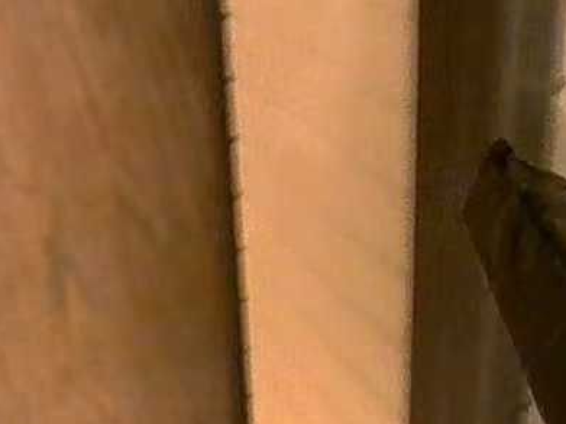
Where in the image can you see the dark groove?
(468, 133)

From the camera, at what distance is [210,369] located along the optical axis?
20.99 inches

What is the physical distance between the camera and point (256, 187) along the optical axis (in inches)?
13.68

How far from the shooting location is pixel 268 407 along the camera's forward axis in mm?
393

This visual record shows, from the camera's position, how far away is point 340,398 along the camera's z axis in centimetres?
33.0
